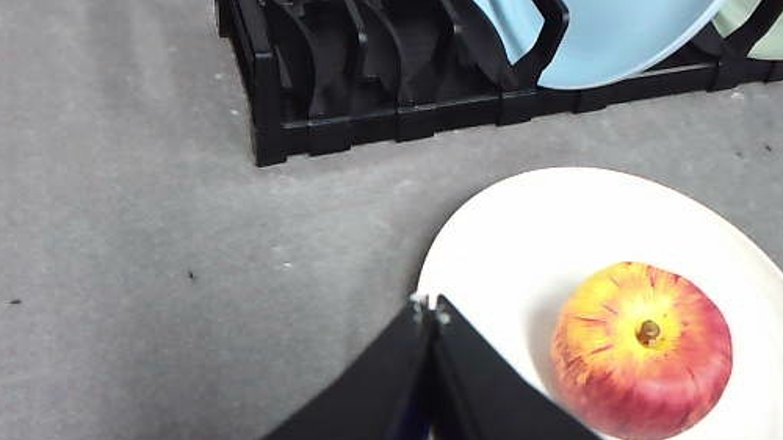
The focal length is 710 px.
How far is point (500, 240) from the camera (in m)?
0.370
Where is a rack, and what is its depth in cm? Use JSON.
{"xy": [429, 72], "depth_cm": 40.9}
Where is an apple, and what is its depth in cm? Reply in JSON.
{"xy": [642, 342], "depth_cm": 27.8}
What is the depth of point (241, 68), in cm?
42.0
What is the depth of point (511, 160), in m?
0.421
